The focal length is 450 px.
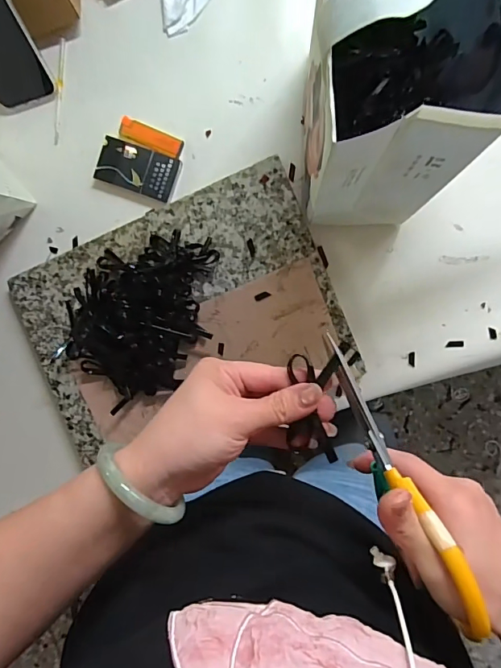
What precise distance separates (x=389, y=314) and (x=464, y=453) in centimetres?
87.2

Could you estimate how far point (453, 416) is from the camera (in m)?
1.226

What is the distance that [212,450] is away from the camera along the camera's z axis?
0.273m

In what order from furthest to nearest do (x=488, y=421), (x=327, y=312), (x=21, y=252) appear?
(x=488, y=421) > (x=21, y=252) > (x=327, y=312)

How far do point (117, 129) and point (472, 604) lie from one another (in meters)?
0.580

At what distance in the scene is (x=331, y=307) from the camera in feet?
1.740

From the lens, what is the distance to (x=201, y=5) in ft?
1.778

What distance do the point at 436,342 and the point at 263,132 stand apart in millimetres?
331

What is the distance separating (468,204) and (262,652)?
0.506 meters

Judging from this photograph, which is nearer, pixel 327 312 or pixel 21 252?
pixel 327 312

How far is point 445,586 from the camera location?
249mm

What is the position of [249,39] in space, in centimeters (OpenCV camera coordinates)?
(-0.1, -35.3, 53.9)

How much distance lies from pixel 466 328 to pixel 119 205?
0.452 m

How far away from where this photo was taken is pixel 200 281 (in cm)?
54.5

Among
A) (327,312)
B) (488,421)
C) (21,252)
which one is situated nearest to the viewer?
(327,312)

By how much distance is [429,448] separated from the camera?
4.059 feet

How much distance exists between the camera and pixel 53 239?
0.587 metres

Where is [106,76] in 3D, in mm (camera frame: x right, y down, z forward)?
(-177, -318, 555)

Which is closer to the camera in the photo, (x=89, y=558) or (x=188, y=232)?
(x=89, y=558)

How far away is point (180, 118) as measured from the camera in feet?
1.806

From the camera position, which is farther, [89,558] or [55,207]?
[55,207]

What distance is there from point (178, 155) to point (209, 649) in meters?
0.511

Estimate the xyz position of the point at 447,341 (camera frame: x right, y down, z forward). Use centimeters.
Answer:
(23.5, 0.9, 53.7)
